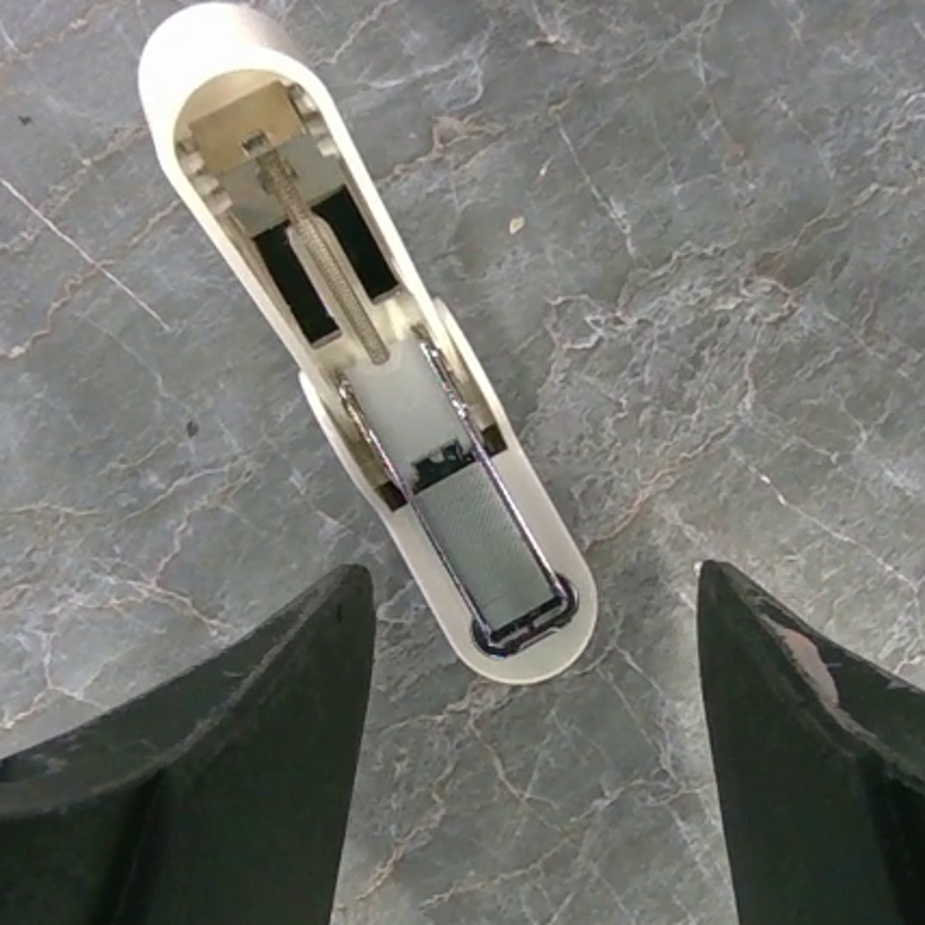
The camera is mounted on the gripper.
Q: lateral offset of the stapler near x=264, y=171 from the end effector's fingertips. left by 3.3 centimeters
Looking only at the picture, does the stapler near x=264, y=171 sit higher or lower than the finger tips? higher
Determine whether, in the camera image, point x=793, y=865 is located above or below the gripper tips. below
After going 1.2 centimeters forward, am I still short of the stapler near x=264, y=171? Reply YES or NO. YES
